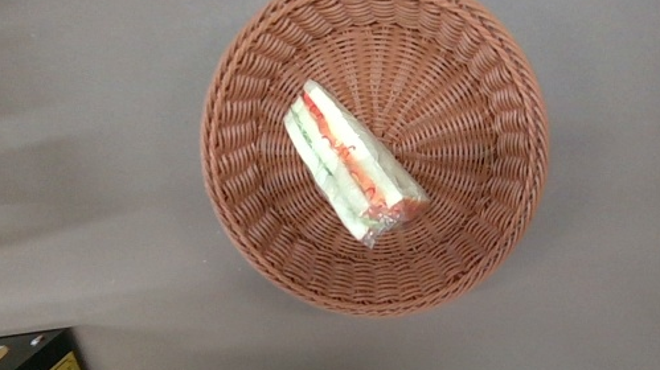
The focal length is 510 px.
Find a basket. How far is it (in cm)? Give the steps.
Location: (406, 50)
Endpoints: (201, 142), (546, 142)
Apparent size = 546 − 201 = 345 px
Actual size ≈ 28.7 cm
Distance from the camera = focal length × actual size / apparent size = 510 × 28.7 / 345 = 42.4 cm
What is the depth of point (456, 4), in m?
0.39
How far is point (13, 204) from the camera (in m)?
0.51
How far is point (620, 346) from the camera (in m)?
0.55
